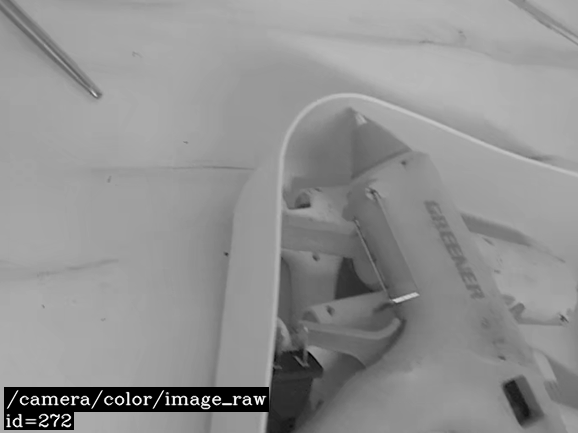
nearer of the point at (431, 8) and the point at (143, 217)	the point at (143, 217)
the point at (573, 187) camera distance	0.369 m
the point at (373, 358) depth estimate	0.266 m
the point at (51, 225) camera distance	0.274 m
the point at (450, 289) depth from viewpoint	0.263 m
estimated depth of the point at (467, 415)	0.256 m
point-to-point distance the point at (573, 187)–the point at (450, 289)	0.147 m
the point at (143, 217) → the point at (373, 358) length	0.132 m
